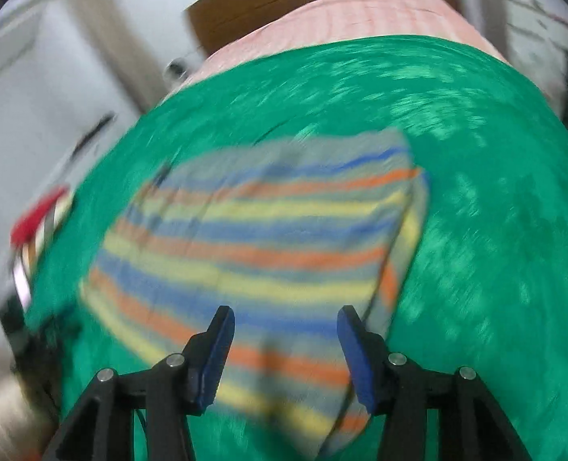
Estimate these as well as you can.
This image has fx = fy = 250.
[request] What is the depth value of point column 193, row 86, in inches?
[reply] 37.2 in.
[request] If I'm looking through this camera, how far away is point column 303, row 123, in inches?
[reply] 13.4 in.
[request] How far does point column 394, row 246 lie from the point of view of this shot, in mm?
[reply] 173 mm.
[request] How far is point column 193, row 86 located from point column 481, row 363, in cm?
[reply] 123.7 cm.
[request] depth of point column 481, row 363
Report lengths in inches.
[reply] 4.0 in.
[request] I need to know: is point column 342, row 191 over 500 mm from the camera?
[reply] No.
